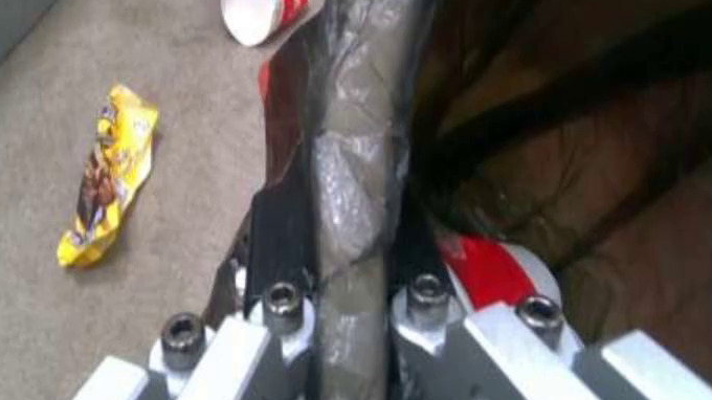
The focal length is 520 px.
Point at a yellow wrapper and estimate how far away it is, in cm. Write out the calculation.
Position in the image: (116, 170)
Edge pixels: (84, 173), (136, 189)
Apparent span = √((136 − 84)² + (189 − 173)²) = 54 px
True span ≈ 5.9 cm
Depth = focal length × true span ÷ apparent span = 520 × 5.9 ÷ 54 = 56.8 cm
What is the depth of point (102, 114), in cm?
63.9
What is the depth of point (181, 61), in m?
0.76
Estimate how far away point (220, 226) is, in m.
0.59
